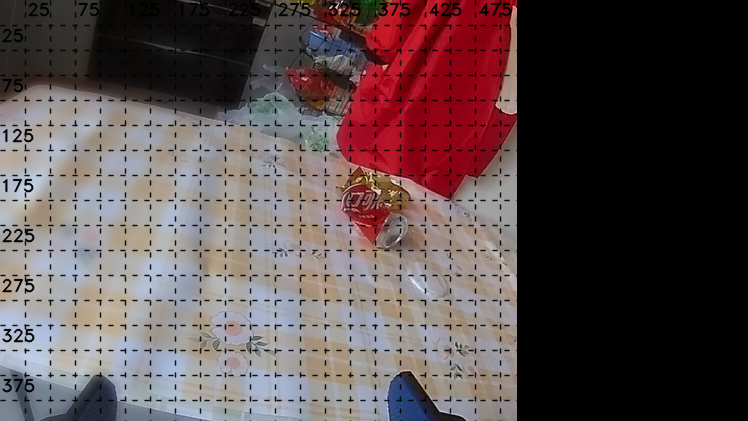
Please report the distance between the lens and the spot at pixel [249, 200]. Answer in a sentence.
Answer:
Relative to the camera, the spot at pixel [249, 200] sits at a depth of 20.5 inches.
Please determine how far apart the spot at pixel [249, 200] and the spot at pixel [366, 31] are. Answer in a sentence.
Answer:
The estimated distance from the spot at pixel [366, 31] to the spot at pixel [249, 200] is 46.7 inches.
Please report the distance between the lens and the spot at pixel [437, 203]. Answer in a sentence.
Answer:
The spot at pixel [437, 203] has a depth from the camera of 30.8 inches.
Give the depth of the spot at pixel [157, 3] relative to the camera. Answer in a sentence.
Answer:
Seen from the camera, the spot at pixel [157, 3] lies at a depth of 69.7 inches.
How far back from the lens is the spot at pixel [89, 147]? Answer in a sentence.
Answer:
In camera coordinates, the spot at pixel [89, 147] has a depth of 20.1 inches.
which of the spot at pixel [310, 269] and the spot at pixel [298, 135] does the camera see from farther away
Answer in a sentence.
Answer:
Seen from the camera, of the spot at pixel [310, 269] and the spot at pixel [298, 135] the further one is the spot at pixel [298, 135].
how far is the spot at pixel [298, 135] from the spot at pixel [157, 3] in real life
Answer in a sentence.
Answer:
The distance of the spot at pixel [157, 3] from the spot at pixel [298, 135] is about 44.6 inches.
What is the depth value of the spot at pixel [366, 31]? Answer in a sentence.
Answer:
The spot at pixel [366, 31] has a depth from the camera of 53.9 inches.
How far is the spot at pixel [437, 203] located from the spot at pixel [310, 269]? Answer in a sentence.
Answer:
Between the spot at pixel [437, 203] and the spot at pixel [310, 269], the distance is 19.3 inches.
